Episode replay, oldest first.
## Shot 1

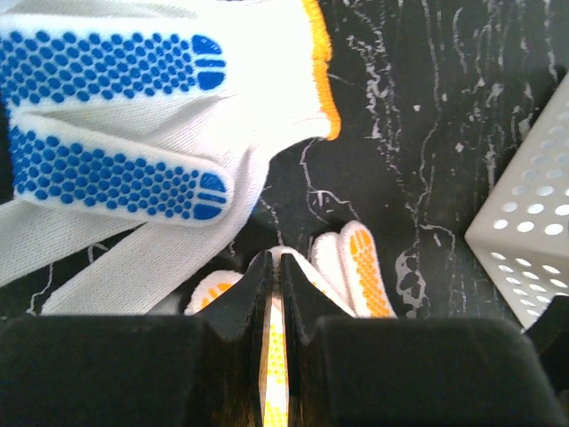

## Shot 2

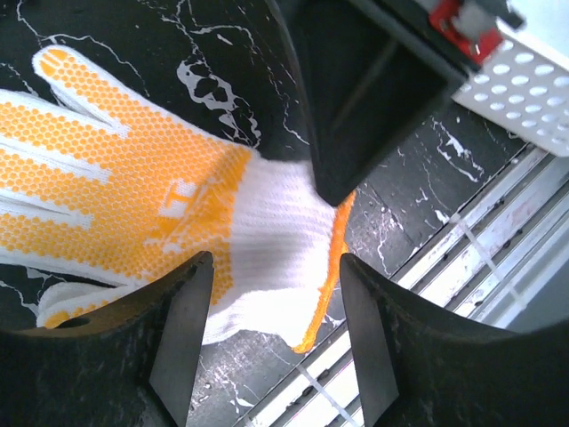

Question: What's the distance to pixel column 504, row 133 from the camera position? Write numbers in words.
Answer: twenty-eight centimetres

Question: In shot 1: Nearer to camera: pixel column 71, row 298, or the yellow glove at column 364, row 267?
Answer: pixel column 71, row 298

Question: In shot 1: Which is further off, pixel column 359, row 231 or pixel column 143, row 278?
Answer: pixel column 359, row 231

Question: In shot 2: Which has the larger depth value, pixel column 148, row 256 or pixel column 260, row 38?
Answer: pixel column 260, row 38

